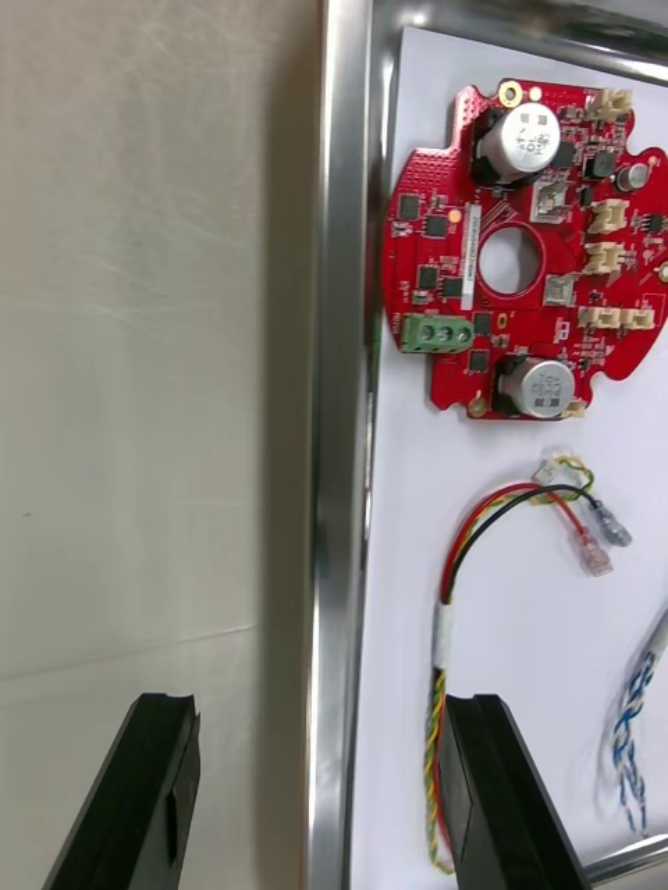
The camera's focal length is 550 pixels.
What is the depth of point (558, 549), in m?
0.20
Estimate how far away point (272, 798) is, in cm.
18.2
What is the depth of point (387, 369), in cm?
15.8
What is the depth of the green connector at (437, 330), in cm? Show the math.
True size ≈ 1.0 cm
Endpoints: (436, 352), (438, 316)
Size in the image = √((438 − 436)² + (352 − 316)²) = 36 px
Distance = focal length × true size / size in the image = 550 × 1.0 / 36 = 15.3 cm
